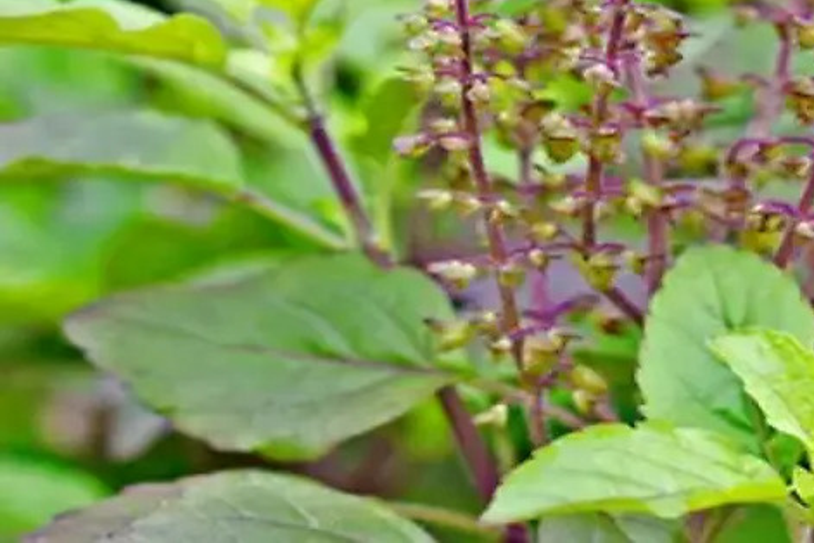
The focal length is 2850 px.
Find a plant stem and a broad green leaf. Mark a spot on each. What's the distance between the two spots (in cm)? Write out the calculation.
Plant stem: at (384, 258), depth ~ 34.7 cm
Broad green leaf: at (277, 353), depth ~ 32.9 cm
Gap in the image plane ~ 1.4 cm
Depth gap = 34.7 - 32.9 = 1.8 cm
Total distance = sqrt(gap in the image plane**2 + depth gap**2) = sqrt(1.4**2 + 1.8**2) = 2.3 cm
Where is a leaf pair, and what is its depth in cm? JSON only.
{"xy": [792, 388], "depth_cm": 29.0}
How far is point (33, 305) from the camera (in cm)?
42.0
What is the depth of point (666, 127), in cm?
31.0
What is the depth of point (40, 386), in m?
0.43
